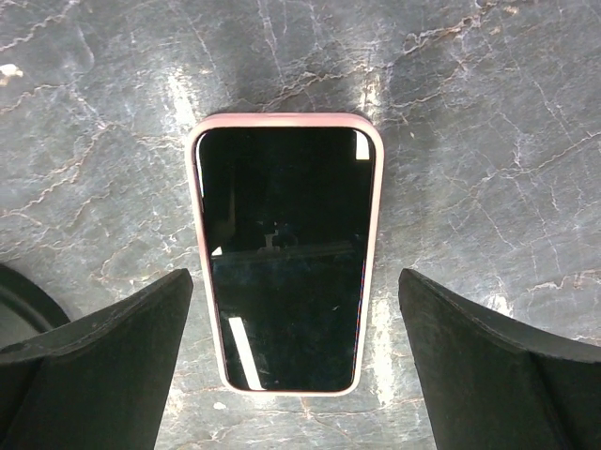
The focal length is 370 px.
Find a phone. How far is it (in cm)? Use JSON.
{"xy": [286, 185], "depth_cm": 14.5}
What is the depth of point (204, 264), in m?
0.17
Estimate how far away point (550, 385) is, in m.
0.06
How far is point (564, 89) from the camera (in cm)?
13.5
